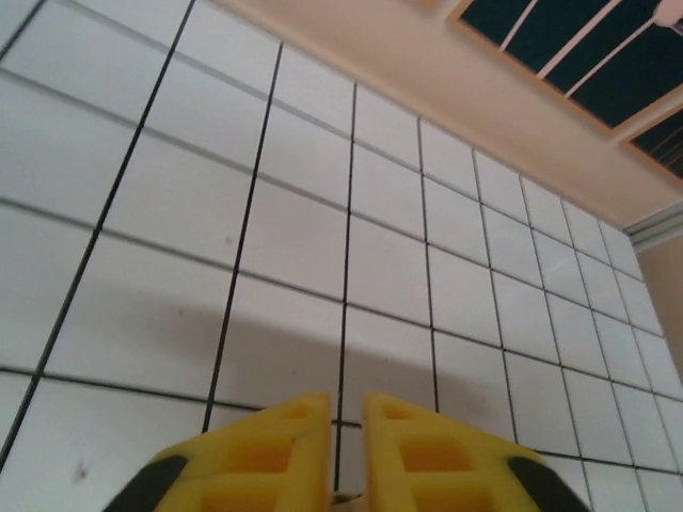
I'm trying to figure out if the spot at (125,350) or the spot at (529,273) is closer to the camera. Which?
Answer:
The spot at (125,350)
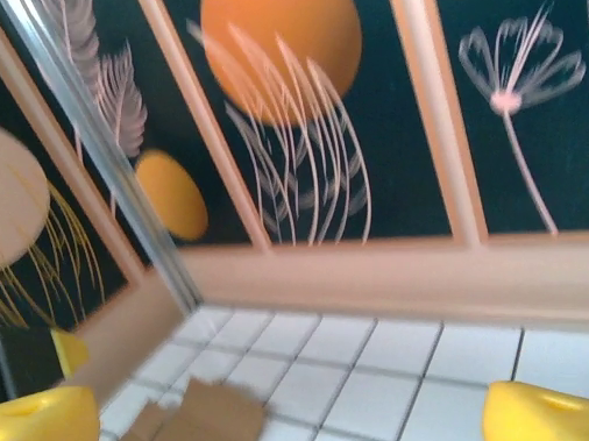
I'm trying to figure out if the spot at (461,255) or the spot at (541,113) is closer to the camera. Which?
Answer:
The spot at (541,113)
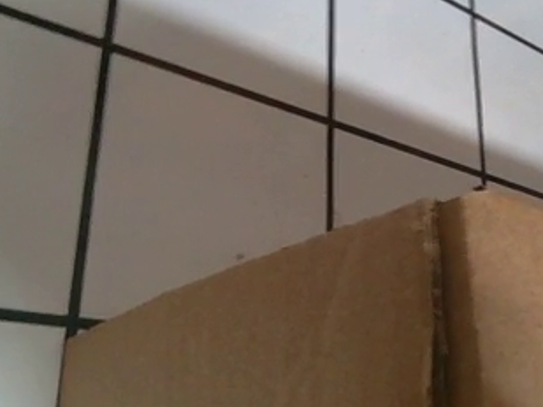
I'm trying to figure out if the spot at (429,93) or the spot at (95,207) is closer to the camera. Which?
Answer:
The spot at (95,207)
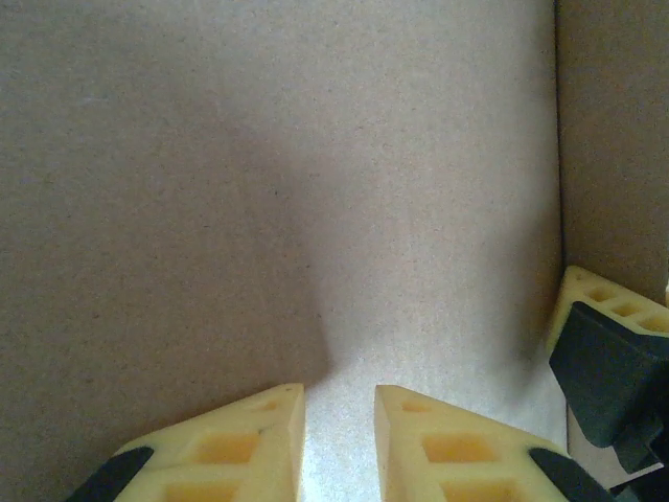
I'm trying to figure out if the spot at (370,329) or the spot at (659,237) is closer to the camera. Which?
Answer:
The spot at (370,329)
